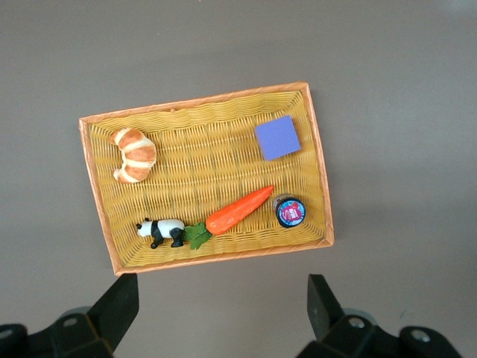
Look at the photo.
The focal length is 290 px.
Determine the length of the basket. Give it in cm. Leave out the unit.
39.6
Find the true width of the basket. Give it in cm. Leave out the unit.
28.0
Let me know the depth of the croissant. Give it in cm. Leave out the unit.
49.9
